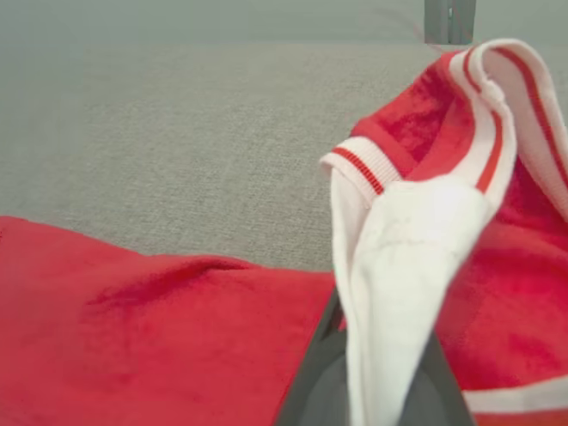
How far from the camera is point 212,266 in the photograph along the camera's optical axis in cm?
18.3

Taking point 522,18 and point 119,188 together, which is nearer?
point 119,188

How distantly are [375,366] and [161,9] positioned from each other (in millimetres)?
823

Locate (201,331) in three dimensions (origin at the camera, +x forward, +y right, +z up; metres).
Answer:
(0.164, -0.030, -0.045)

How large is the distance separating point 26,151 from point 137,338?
0.695 feet

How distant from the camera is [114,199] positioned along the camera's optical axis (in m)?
0.254

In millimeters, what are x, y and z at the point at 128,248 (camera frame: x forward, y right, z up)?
(221, -74, -18)

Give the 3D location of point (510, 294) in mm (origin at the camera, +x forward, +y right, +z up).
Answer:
(135, 78, -28)

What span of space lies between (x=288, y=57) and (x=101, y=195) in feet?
0.613

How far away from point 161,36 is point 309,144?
66.3cm

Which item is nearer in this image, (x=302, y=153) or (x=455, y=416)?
(x=455, y=416)

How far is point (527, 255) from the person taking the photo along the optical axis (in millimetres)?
133

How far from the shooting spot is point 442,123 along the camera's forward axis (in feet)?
0.416

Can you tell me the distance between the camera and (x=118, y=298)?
0.583 ft

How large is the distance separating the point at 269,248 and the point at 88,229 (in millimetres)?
103

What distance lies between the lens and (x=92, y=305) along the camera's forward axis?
177 mm

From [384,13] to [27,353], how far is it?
636mm

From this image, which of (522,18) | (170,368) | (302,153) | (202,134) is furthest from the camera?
(522,18)

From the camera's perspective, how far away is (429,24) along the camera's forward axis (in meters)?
0.628

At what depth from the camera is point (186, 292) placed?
0.584 ft

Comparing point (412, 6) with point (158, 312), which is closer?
point (158, 312)

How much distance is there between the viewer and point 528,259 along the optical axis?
0.438ft

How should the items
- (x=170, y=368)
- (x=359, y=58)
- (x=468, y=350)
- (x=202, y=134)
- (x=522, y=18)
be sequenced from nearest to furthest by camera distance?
(x=468, y=350), (x=170, y=368), (x=202, y=134), (x=359, y=58), (x=522, y=18)
